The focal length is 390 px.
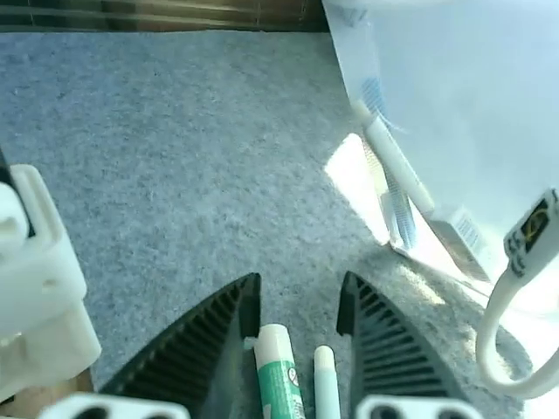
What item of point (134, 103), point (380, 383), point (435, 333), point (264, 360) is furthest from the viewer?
point (134, 103)

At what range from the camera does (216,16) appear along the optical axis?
525 mm

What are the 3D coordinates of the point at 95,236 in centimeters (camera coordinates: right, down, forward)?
(-12.0, 1.7, 24.3)

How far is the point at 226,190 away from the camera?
0.966ft

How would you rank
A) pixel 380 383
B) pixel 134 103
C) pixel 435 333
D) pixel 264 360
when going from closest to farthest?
pixel 380 383 < pixel 264 360 < pixel 435 333 < pixel 134 103

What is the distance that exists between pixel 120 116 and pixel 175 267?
167 millimetres

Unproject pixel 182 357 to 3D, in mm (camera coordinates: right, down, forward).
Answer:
(-25, 33, 89)

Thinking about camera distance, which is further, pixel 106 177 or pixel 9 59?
pixel 9 59

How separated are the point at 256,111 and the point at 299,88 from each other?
75 mm

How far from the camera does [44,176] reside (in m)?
0.271

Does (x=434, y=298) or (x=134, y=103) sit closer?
(x=434, y=298)

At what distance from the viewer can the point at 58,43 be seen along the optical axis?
0.401 meters

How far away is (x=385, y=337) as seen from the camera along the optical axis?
0.316 ft

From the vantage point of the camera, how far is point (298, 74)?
45.3 centimetres

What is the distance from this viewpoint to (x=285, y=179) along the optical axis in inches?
12.47

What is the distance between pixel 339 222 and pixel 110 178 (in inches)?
6.61

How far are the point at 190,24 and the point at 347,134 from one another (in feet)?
0.911

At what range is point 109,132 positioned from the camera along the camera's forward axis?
1.040ft

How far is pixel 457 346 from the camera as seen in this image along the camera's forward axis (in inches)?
9.29

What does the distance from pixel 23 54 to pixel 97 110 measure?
0.119 metres

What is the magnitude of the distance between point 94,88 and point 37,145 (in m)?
0.091

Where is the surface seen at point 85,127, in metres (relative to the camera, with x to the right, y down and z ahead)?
(-0.164, -0.066, 0.316)

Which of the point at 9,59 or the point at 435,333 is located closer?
the point at 435,333
